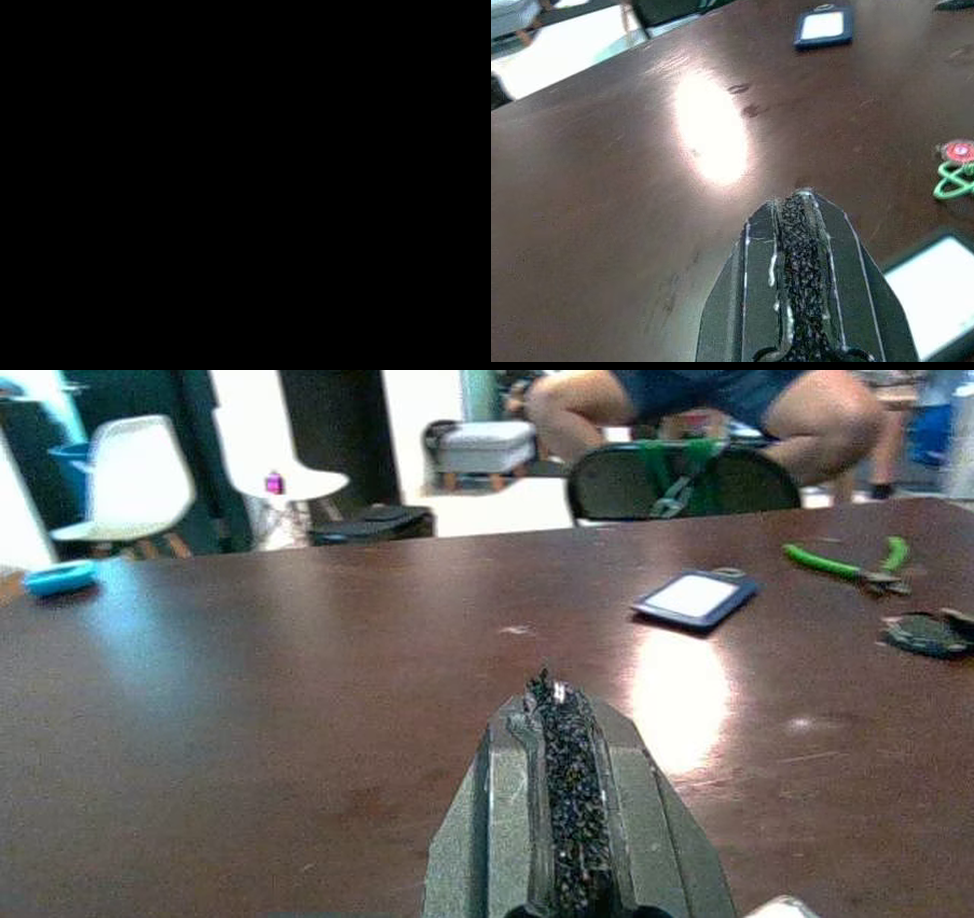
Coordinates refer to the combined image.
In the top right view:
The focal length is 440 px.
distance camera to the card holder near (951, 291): 0.212 m.
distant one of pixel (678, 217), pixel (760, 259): Pixel (678, 217).
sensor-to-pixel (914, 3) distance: 0.519 m.
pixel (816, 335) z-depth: 0.067 m.
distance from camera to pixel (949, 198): 0.264 m.
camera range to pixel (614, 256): 0.313 m.
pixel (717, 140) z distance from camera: 0.400 m.
